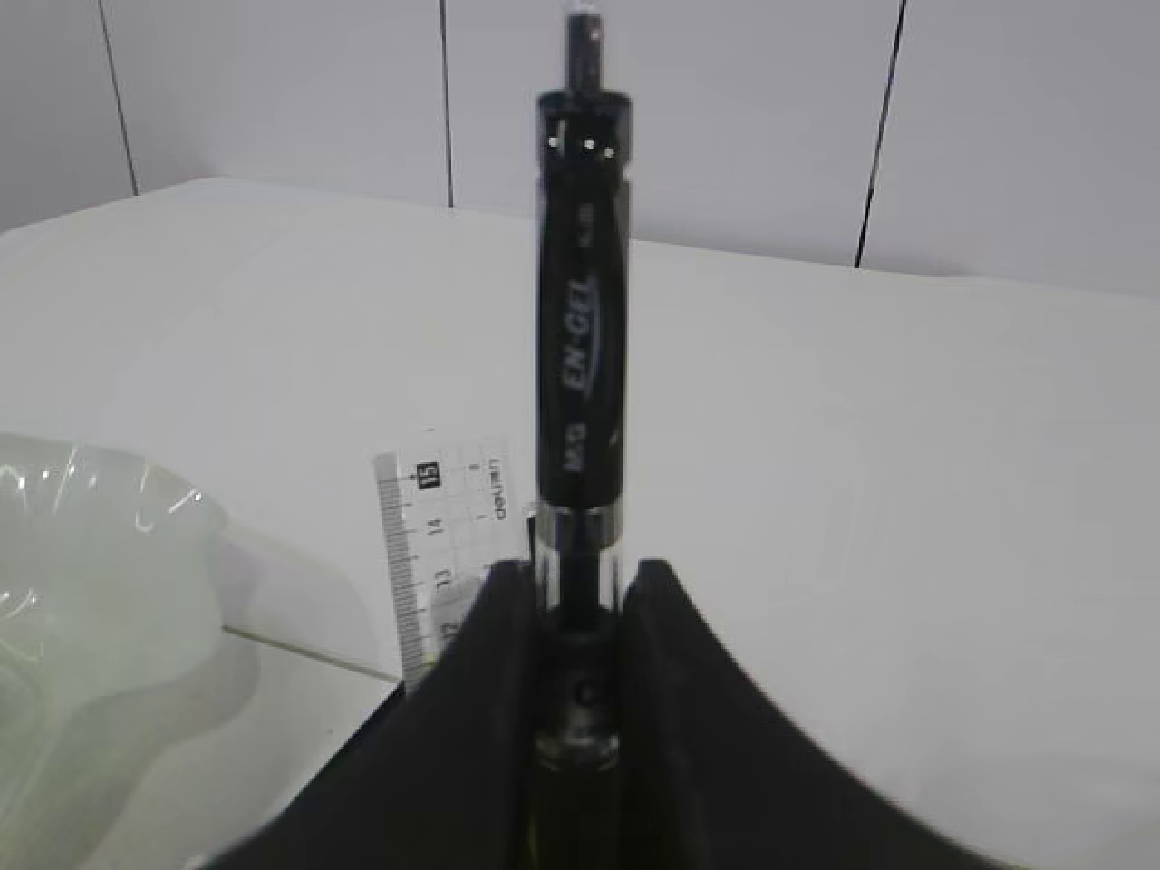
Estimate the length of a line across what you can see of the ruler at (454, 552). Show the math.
Physical span: about 2.7 cm
Edge pixels: (388, 562), (521, 543)
Span in pixels = sqrt((521 - 388)^2 + (562 - 543)^2) = 134 px
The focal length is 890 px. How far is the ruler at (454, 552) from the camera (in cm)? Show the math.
Depth = focal length * physical span / span in pixels = 890 * 2.7 / 134 = 17.9 cm
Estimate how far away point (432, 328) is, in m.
0.612
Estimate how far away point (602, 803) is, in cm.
11.0
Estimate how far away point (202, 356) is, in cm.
56.3
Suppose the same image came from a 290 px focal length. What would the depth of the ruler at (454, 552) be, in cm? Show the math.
Depth = focal length * physical span / span in pixels = 290 * 2.7 / 134 = 5.8 cm
